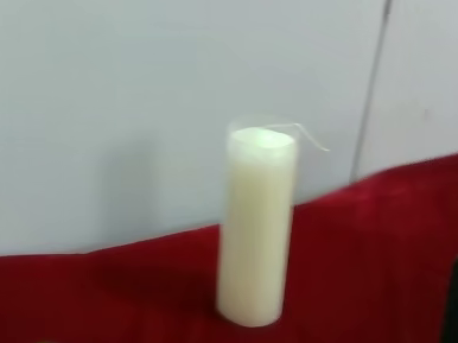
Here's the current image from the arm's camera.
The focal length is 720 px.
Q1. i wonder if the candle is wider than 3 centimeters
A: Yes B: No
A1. A

